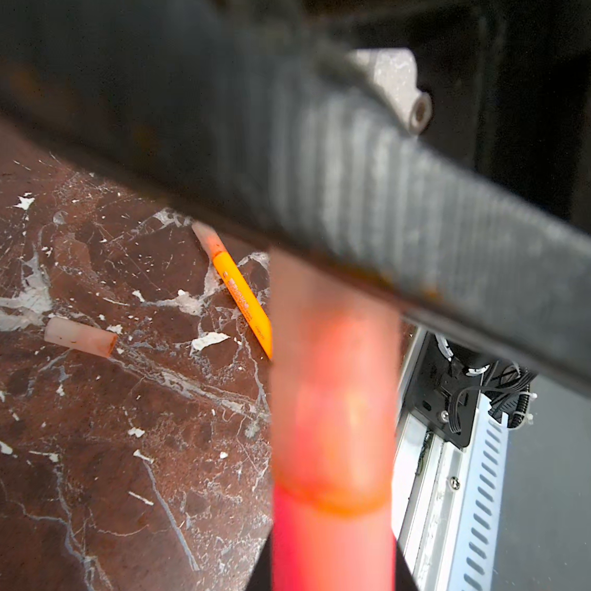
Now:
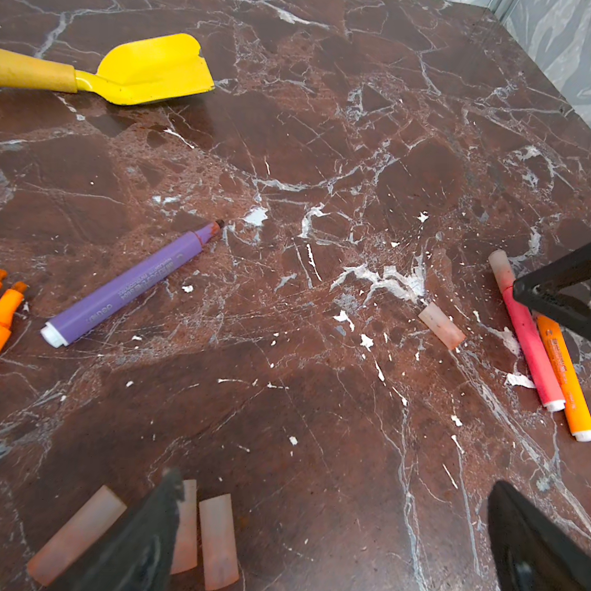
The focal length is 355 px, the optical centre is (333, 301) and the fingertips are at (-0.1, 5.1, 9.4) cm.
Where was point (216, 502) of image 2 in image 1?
out of view
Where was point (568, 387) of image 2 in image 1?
[252, 318]
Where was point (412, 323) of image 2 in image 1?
[42, 353]
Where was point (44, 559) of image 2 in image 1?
out of view
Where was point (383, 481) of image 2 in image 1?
[44, 572]
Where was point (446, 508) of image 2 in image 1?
[144, 535]
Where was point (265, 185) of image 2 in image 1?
out of view
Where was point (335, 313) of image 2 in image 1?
out of view
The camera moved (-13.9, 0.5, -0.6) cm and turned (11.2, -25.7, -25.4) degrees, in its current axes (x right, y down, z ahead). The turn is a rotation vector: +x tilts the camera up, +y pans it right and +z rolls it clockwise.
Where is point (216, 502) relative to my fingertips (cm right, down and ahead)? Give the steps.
In image 1: out of view, so can't triangulate
Estimated depth ≈ 17.9 cm
Right of the camera ≈ -5.9 cm
Down from the camera ≈ 9.5 cm
Offset = (right, down, depth) - fingertips = (-5.9, 9.5, 17.9) - (-0.1, 5.1, 9.4) = (-5.8, 4.4, 8.5) cm
If I closed now, would that point be between the fingertips? no
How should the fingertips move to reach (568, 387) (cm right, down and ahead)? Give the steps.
In image 1: (252, 318)
Lens distortion: small
Corrected for the turn = (252, 318) rotated by (-11.2, 25.7, 25.4) degrees = (394, 386)
Shift in x = 394 - 568 = -174 px
Pixels from centre = 394 - 333 = 61 px
Depth = (focal length × move right - pixels from centre × move ahead) / shift = (355 × (-13.9) - 61 × (-0.6)) / (-174) = (-4934.5 - (-36.6)) / (-174) = -4897.9 / (-174) = 28.1 cm
Right of the camera ≈ 18.7 cm
Down from the camera ≈ 6.4 cm
Offset = (right, down, depth) - fingertips = (18.7, 6.4, 28.1) - (-0.1, 5.1, 9.4) = (18.8, 1.3, 18.7) cm
If I closed now, would that point be between the fingertips? no
